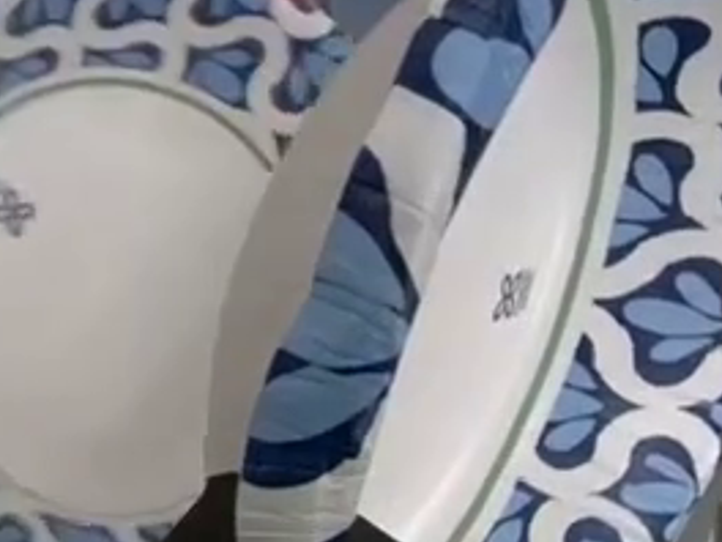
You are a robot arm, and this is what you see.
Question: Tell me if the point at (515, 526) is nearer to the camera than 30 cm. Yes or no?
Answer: yes

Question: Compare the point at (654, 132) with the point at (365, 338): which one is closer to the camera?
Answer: point at (365, 338)

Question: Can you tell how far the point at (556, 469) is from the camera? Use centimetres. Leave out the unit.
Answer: 19

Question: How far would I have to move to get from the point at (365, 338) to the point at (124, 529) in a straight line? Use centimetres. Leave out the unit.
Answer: 18

